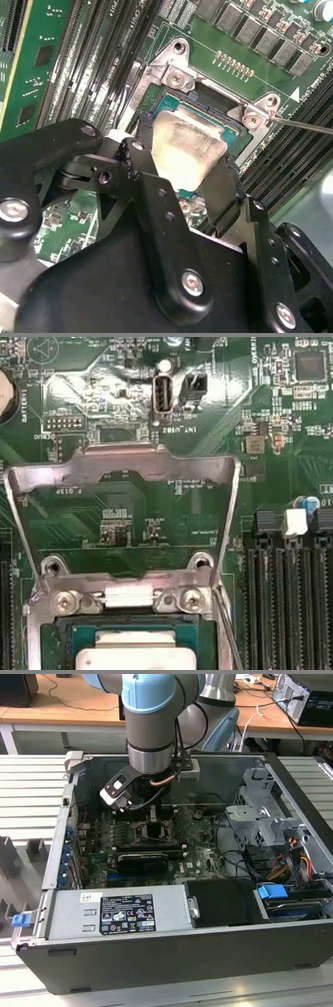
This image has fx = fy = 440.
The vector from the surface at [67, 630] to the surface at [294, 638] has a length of 8.3 cm.
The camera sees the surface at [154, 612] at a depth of 15.8 cm.
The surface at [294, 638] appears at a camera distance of 16.6 cm.
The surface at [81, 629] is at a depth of 15.3 cm.
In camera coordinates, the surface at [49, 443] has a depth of 16.5 cm.
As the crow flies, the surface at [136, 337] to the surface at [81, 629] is 11.2 cm.
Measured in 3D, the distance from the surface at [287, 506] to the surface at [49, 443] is 9.3 cm.
